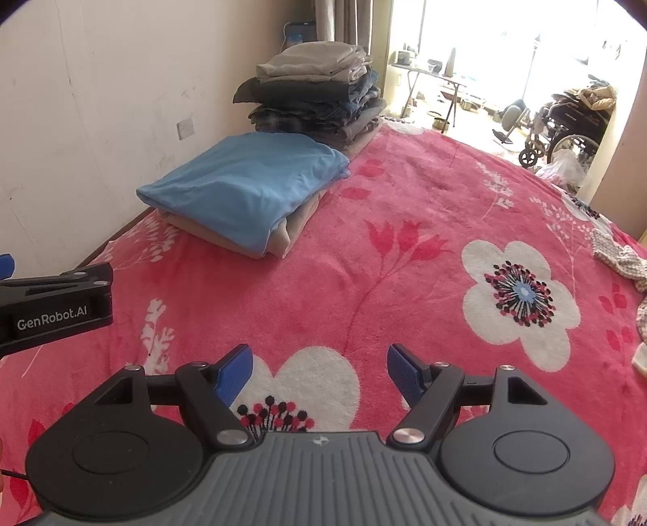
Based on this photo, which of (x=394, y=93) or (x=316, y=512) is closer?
(x=316, y=512)

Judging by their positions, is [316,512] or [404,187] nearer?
[316,512]

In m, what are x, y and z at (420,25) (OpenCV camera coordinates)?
(0.758, -2.054, 1.729)

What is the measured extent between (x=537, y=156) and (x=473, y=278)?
214.9cm

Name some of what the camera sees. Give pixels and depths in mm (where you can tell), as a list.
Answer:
- blue garment (246, 185): 391 mm
- blanket (404, 194): 538 mm
- crumpled patterned cloth (622, 259)

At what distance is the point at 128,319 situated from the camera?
32.8cm

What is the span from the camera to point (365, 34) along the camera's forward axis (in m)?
1.25

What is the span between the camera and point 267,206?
1.215 ft

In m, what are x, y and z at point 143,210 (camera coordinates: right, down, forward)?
(-0.820, -0.295, 1.136)

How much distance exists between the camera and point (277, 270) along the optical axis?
1.295 ft

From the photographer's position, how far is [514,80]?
1.77 meters

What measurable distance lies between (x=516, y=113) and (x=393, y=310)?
229.6cm

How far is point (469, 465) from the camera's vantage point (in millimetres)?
46

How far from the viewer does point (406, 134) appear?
2.310 ft

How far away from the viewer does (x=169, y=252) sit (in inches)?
16.02

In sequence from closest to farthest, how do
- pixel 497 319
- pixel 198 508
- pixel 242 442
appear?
1. pixel 198 508
2. pixel 242 442
3. pixel 497 319

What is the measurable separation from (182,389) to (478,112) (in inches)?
130.49

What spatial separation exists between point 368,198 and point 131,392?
496mm
